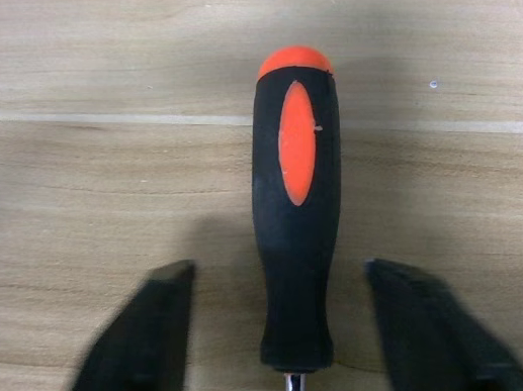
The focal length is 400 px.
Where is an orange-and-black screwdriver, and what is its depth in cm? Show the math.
Location: (296, 197)
Opposite edges: (259, 251), (332, 253)
Apparent size = √((332 − 259)² + (253 − 251)²) = 73 px
Physical size ≈ 1.9 cm
Depth = focal length × physical size ÷ apparent size = 400 × 1.9 ÷ 73 = 10.4 cm
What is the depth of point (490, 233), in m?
0.121
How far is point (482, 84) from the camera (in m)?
0.138
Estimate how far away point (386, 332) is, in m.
0.099
